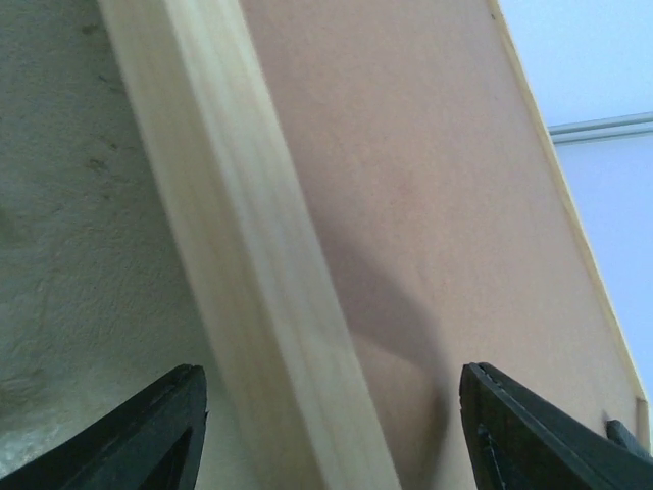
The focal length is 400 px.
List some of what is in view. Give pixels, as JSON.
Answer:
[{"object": "pale moulding", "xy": [246, 226]}]

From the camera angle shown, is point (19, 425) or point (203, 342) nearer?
point (19, 425)

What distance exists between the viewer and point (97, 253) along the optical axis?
0.353 ft

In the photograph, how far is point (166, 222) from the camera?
0.125 metres

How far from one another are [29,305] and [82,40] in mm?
70

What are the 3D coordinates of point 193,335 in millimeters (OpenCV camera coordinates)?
(-45, 30, 133)

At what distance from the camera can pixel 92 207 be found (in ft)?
0.350

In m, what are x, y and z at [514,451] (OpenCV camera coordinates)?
(0.032, 0.035, 0.068)

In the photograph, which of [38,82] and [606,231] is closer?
[38,82]

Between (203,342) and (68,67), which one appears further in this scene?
(203,342)

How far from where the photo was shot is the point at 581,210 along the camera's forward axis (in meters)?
0.720

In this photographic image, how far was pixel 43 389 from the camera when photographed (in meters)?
0.097

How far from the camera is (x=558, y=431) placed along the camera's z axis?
0.201 feet

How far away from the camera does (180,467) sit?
0.081 metres

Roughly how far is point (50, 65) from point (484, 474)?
0.137 m

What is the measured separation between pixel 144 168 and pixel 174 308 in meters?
0.045

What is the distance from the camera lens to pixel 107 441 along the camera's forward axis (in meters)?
0.061
